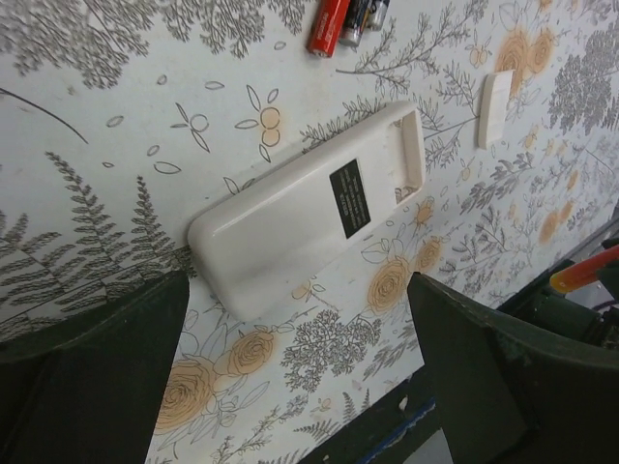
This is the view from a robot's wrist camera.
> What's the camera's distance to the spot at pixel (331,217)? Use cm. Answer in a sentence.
The spot at pixel (331,217) appears at a camera distance of 17.6 cm.
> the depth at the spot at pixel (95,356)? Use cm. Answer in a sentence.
Measured from the camera, the spot at pixel (95,356) is 8.3 cm away.
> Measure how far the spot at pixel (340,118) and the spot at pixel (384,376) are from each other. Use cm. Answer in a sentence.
Measured in 3D, the distance from the spot at pixel (340,118) to the spot at pixel (384,376) is 20.6 cm.
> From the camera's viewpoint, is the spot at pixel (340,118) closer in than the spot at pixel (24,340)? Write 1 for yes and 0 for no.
0
